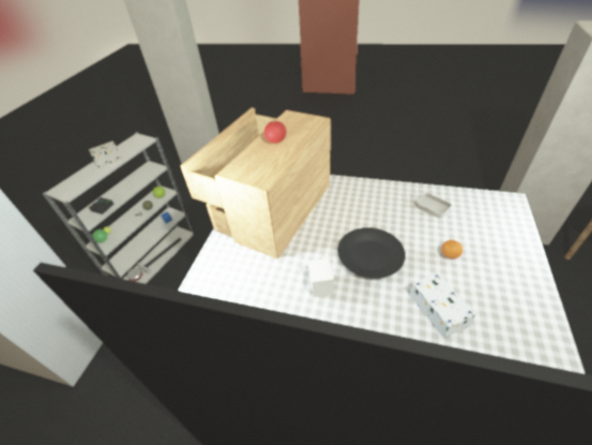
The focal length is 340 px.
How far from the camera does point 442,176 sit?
8.577ft

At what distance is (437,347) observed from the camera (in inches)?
18.22

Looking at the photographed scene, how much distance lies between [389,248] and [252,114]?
2.342 feet

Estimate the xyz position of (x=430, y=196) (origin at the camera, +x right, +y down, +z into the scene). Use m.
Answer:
(0.505, -0.097, 1.291)

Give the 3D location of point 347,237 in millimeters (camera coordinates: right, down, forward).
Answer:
(173, 50, 1163)

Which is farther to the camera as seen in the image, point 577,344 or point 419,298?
point 577,344

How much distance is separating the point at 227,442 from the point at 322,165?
1072mm

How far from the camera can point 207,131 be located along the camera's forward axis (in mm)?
2489

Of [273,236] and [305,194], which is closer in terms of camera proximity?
[273,236]

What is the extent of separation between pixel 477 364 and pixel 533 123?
71.20 inches

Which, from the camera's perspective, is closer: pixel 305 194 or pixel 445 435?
pixel 445 435

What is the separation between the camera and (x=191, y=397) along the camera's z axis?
93.9cm

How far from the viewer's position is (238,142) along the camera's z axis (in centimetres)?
126.3

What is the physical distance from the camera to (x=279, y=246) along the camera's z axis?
1119 millimetres

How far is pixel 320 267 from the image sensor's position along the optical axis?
39.48 inches

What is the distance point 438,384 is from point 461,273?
63.0 centimetres

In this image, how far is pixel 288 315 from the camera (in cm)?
50.9
